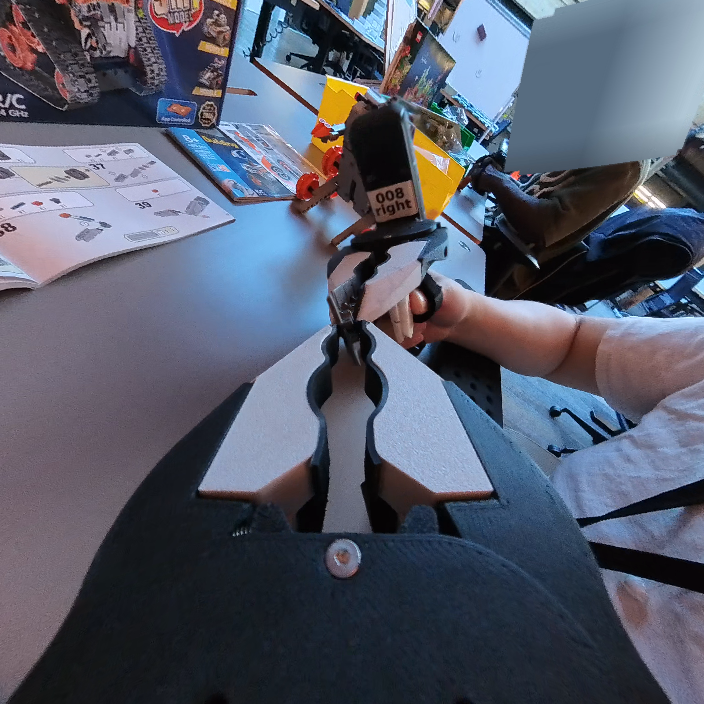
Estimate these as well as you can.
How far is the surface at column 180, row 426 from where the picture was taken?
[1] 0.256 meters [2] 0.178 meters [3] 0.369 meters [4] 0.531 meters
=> [2]
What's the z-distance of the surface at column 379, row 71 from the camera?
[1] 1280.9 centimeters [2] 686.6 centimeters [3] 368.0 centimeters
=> [3]
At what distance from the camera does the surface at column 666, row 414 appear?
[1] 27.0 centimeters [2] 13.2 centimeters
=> [1]
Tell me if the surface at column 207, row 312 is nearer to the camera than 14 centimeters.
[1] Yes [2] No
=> [2]
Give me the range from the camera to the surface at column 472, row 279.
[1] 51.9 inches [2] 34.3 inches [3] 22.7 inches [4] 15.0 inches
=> [3]
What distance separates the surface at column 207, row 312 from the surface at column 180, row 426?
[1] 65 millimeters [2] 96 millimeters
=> [2]
